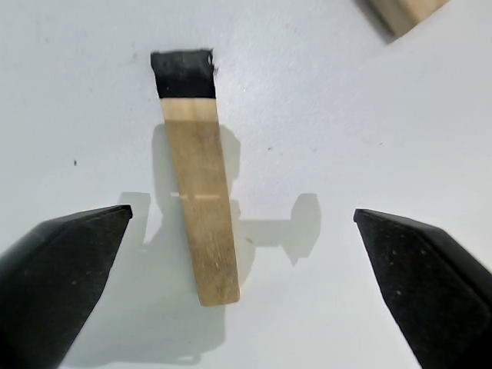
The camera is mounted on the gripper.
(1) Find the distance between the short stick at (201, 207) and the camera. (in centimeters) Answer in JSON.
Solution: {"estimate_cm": 12.1}
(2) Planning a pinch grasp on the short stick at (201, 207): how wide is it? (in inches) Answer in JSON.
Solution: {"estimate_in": 1.0}
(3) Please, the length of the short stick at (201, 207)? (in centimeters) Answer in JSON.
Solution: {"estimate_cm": 13.7}
